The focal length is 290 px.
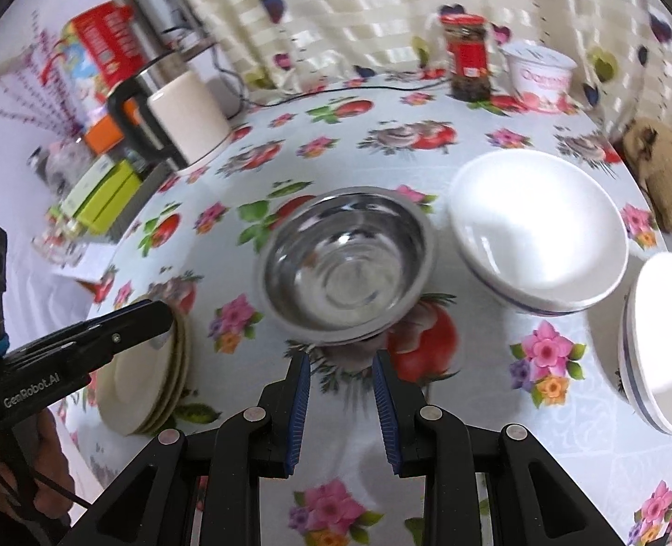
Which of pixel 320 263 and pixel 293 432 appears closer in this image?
pixel 293 432

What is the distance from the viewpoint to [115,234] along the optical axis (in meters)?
0.443

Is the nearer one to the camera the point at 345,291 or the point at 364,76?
the point at 345,291

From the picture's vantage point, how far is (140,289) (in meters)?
0.324

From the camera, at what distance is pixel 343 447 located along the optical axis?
0.155 meters

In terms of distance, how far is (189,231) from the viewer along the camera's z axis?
0.349 meters

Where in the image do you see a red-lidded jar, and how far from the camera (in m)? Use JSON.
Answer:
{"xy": [469, 57], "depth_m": 0.270}

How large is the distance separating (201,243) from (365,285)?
0.724ft

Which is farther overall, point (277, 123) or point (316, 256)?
point (277, 123)

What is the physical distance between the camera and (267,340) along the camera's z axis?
0.216m

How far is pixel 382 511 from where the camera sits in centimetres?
12.4

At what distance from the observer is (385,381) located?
0.095 m

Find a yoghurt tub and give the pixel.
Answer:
(541, 76)

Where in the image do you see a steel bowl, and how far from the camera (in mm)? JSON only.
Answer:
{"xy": [346, 266], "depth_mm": 230}

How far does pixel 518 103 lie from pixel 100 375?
0.649m

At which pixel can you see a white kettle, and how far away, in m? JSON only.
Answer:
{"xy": [176, 117], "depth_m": 0.389}

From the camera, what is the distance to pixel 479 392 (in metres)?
0.146

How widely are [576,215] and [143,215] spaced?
621 millimetres

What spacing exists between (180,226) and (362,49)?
0.443 metres

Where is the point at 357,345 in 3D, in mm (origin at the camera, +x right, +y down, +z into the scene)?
(15, 50, 191)

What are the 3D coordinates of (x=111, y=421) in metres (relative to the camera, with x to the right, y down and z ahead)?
(-0.224, 0.144, 0.189)
